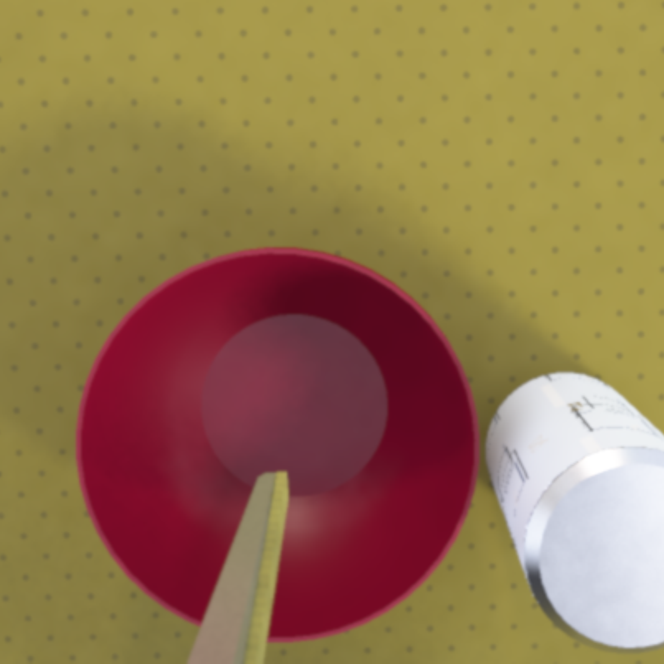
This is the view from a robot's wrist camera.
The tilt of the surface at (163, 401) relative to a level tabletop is 50 deg.
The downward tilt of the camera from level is 80 deg.
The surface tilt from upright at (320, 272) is 29 deg.
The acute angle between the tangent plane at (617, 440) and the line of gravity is 1 deg.
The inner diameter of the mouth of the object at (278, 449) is 0.138 m.
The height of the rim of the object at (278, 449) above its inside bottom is 0.064 m.
